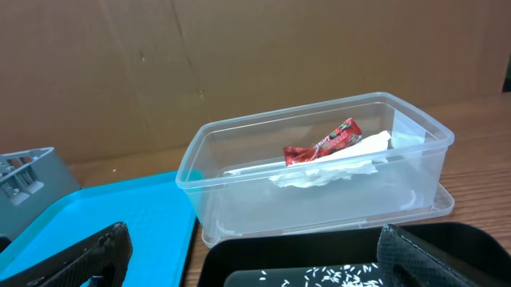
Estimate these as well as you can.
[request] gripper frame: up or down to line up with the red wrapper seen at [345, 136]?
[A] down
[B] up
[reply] [A] down
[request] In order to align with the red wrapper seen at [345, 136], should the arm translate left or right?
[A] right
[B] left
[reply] [A] right
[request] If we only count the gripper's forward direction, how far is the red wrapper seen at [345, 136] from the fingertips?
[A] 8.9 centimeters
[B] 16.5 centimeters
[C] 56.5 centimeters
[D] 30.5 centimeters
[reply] [D] 30.5 centimeters
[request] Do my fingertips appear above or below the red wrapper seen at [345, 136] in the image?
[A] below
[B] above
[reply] [A] below
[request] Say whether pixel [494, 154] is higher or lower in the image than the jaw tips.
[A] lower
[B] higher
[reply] [B] higher
